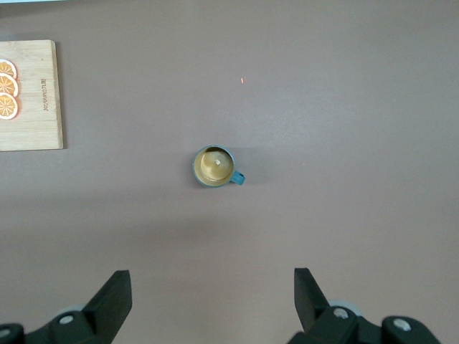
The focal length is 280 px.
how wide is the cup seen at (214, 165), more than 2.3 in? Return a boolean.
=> True
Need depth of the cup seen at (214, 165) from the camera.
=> 61.5 cm.
